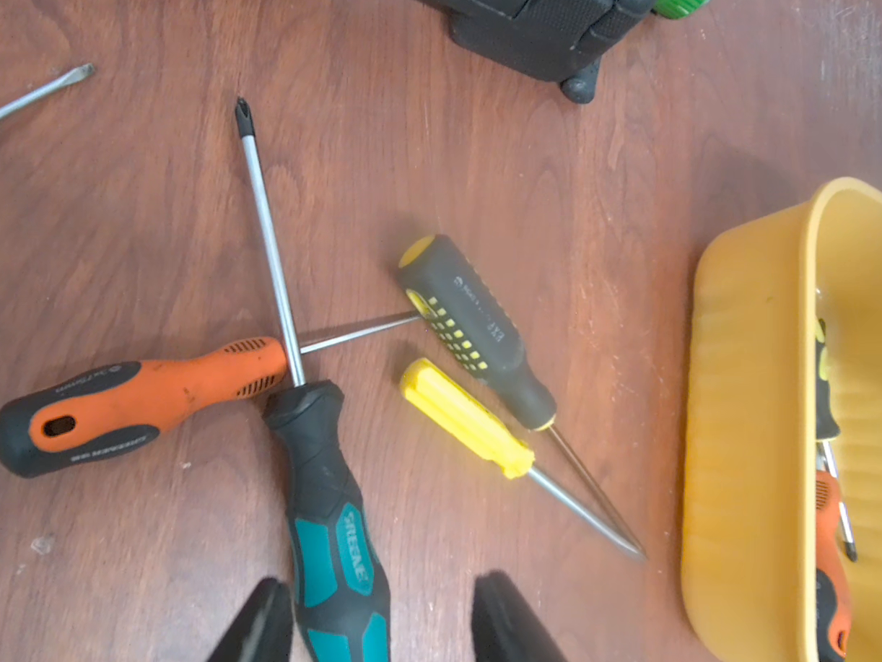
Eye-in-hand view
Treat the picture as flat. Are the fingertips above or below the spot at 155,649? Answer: Above.
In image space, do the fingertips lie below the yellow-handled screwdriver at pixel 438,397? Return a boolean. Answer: True.
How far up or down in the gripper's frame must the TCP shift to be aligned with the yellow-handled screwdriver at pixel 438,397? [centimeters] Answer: Down: 3 centimeters.
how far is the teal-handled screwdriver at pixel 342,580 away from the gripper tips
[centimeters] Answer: Approximately 7 centimeters.
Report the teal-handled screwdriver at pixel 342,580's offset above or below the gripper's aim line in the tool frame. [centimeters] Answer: Down: 5 centimeters.
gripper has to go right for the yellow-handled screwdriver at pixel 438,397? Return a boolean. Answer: True
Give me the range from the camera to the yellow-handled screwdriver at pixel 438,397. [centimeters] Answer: Approximately 19 centimeters.
